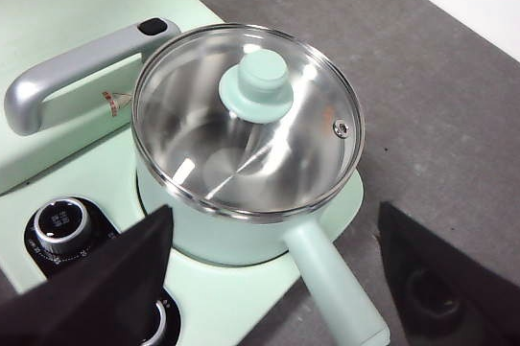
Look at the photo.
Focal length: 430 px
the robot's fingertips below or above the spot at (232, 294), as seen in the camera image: above
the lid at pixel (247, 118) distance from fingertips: 15 centimeters
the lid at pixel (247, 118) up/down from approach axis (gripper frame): down by 3 centimeters
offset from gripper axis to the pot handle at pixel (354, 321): right by 4 centimeters; down by 13 centimeters
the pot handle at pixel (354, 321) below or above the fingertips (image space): below
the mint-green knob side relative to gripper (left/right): left
